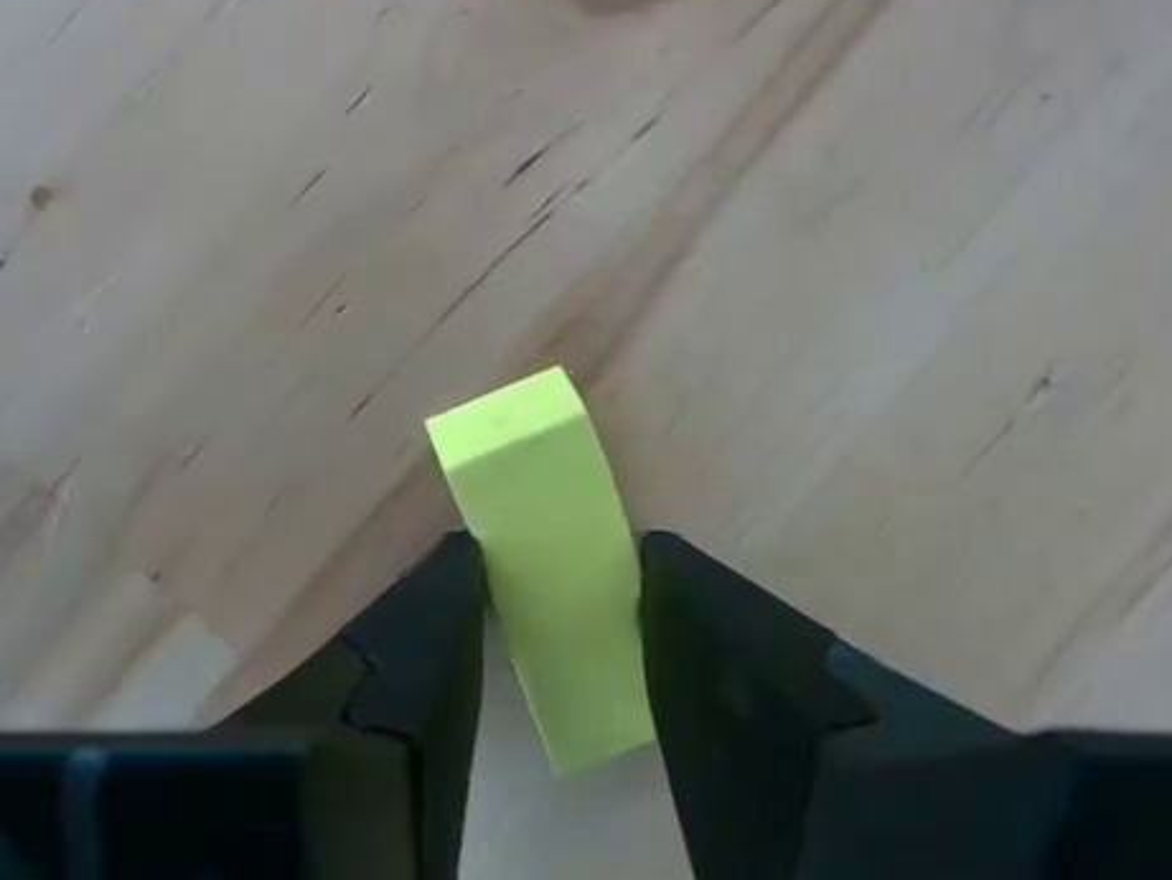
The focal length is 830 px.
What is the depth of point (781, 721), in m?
0.07
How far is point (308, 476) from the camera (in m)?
0.10
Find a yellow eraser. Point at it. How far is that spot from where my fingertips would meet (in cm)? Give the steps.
Where the fingertips would meet: at (570, 576), depth ≈ 11.0 cm
Yellow eraser: at (514, 441), depth ≈ 9.3 cm
Forward = object depth - fingertip depth = 9.3 - 11.0 = -1.7 cm
Right of the fingertips ≈ -0.8 cm
Down from the fingertips ≈ -1.8 cm
Distance = sqrt(forward^2 + right^2 + down^2) = sqrt((-1.7)^2 + (-0.8)^2 + (-1.8)^2) = 2.6 cm
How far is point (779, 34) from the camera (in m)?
0.10
